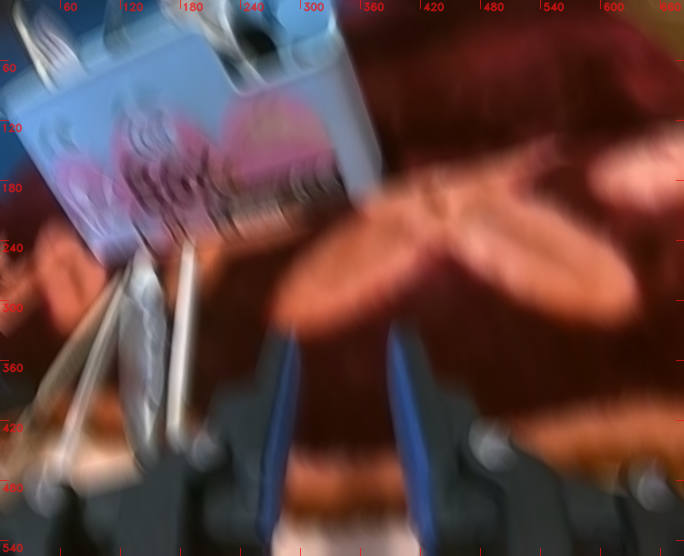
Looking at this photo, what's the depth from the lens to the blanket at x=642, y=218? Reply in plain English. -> The camera's distance to the blanket at x=642, y=218 comes out to 17.6 centimeters.
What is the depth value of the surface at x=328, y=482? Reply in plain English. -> The surface at x=328, y=482 sits 15.1 centimeters from the camera.
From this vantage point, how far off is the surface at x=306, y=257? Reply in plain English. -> The camera depth at the surface at x=306, y=257 is 23.0 centimeters.
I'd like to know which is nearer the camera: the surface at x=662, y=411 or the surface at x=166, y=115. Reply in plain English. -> The surface at x=662, y=411 and the surface at x=166, y=115 differ in depth, and the closer of them is the surface at x=662, y=411.
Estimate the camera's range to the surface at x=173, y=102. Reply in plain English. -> The range from the camera to the surface at x=173, y=102 is 22.4 centimeters.
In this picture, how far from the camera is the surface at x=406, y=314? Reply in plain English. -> The surface at x=406, y=314 appears at a camera distance of 18.8 centimeters.
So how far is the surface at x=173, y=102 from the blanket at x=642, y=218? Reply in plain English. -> In the real scene, the surface at x=173, y=102 and the blanket at x=642, y=218 are separated by 20.6 centimeters, point to point.
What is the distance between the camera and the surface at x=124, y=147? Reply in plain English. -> Measured from the camera, the surface at x=124, y=147 is 24.1 centimeters away.
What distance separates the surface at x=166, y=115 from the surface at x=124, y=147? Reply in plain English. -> The Euclidean distance from the surface at x=166, y=115 to the surface at x=124, y=147 measures 3.2 centimeters.
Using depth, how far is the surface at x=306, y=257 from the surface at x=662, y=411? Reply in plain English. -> The surface at x=662, y=411 lies at a distance from the surface at x=306, y=257 of about 15.5 centimeters.
